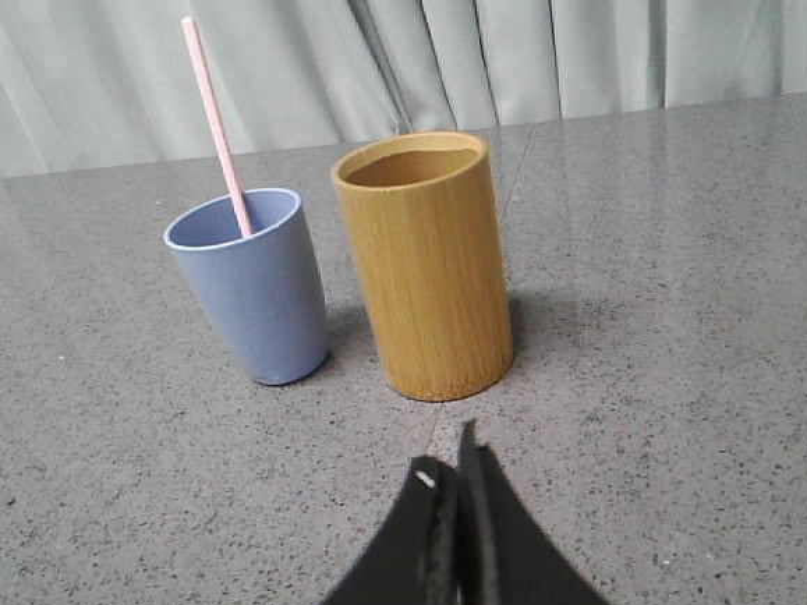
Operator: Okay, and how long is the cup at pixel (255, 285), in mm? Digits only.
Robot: 119
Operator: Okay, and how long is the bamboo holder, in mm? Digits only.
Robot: 150
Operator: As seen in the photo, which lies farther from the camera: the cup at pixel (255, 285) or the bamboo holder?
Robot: cup
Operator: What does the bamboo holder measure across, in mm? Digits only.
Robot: 75
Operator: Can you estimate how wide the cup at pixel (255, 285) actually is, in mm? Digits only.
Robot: 68
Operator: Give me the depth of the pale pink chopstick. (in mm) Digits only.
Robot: 361
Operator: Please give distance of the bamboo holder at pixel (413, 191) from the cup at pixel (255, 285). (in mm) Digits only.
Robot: 115
